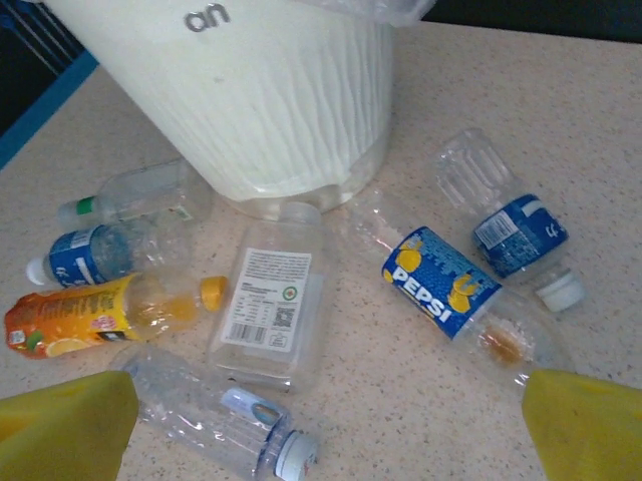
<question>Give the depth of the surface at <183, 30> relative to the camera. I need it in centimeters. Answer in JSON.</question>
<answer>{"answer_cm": 20.8}</answer>
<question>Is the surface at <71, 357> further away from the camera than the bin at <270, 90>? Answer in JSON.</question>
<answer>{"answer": true}</answer>
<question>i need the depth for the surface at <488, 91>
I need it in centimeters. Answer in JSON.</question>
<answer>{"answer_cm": 44.1}</answer>
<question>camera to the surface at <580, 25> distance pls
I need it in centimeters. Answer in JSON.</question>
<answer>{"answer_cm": 44.9}</answer>
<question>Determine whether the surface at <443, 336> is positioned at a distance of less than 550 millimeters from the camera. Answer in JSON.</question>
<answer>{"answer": true}</answer>
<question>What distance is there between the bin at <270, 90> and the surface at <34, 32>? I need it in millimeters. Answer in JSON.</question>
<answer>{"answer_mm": 592}</answer>
